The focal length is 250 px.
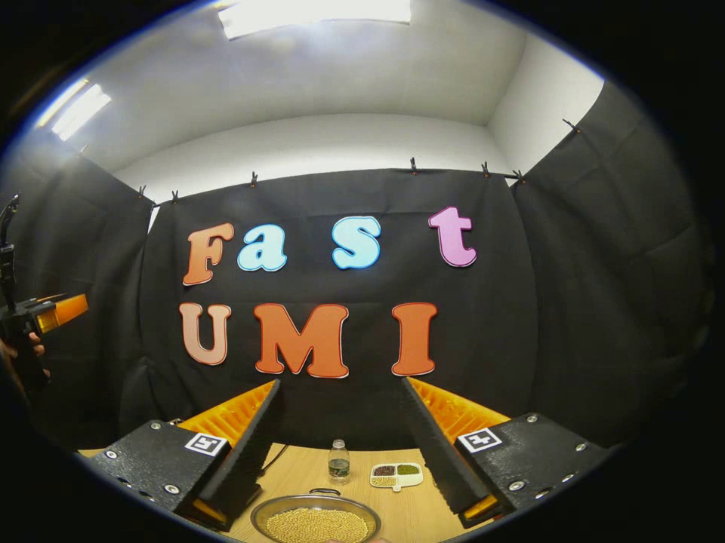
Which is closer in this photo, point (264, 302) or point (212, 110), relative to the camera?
point (264, 302)

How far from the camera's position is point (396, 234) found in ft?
2.99

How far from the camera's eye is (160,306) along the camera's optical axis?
755 mm

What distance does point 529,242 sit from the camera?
93.7 centimetres

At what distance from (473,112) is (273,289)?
259.9 cm

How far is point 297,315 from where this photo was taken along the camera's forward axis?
0.80m

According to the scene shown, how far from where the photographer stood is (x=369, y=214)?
3.014ft

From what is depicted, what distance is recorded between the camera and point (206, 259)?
2.646 ft

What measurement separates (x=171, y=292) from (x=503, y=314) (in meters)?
1.39

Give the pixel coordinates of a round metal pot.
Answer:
(316, 522)

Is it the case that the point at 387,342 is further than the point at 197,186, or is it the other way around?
the point at 197,186

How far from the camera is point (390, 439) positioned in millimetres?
716

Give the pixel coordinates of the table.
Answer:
(397, 513)

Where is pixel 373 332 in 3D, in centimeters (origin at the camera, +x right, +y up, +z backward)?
(4.1, -24.3, -81.8)

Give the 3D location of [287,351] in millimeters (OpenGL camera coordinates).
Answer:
(-255, -312, -760)

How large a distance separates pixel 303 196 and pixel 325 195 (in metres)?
0.09

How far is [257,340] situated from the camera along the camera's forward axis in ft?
2.48

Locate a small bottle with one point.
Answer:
[338,461]

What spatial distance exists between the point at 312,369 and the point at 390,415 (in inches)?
14.29
